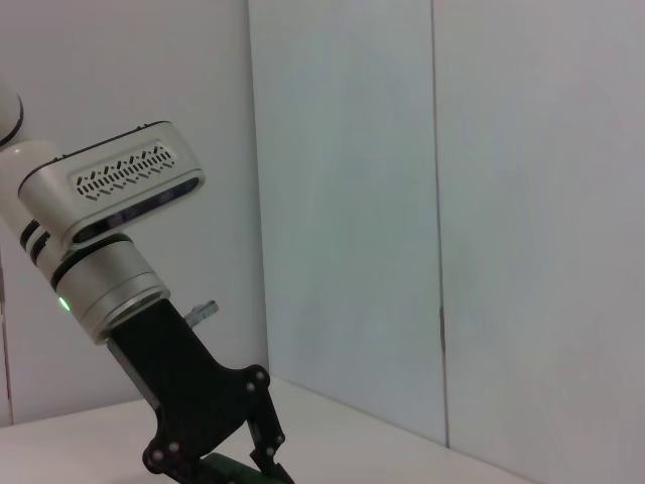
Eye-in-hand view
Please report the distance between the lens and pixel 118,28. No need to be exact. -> approx. 864 millimeters
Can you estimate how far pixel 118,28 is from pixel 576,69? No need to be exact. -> approx. 631 millimeters
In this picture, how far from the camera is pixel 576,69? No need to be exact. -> approx. 515 millimeters
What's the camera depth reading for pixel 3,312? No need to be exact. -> approx. 792 millimeters
